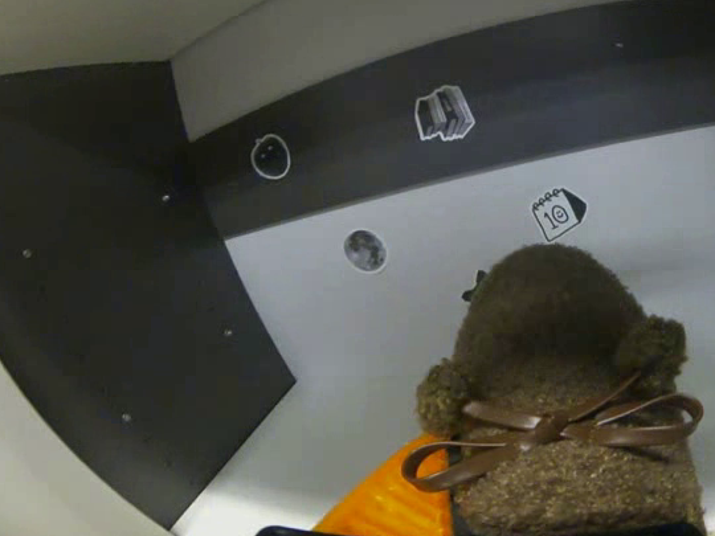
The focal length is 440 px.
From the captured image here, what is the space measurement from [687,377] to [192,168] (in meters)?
0.519

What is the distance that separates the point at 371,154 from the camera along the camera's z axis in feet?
1.128

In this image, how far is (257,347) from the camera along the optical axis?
463 mm

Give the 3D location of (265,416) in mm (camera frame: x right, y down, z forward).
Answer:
(-111, 185, 442)

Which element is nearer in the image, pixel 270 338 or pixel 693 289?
pixel 693 289

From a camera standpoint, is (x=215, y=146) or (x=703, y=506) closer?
(x=703, y=506)

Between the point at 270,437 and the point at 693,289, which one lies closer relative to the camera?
the point at 693,289

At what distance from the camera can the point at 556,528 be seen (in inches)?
2.92

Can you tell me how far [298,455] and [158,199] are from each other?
0.980 ft

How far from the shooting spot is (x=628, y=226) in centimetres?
27.9

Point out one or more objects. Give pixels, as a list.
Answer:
- fuzzy brown shoe (564, 397)

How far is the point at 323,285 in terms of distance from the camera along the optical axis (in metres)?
0.420

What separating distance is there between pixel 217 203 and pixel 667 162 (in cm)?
42.2

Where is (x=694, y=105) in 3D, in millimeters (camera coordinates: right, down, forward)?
(240, -139, 215)

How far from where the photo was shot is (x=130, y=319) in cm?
32.7

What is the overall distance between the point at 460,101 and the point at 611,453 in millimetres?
293

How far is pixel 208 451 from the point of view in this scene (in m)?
0.357

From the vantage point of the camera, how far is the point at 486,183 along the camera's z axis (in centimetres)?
31.5
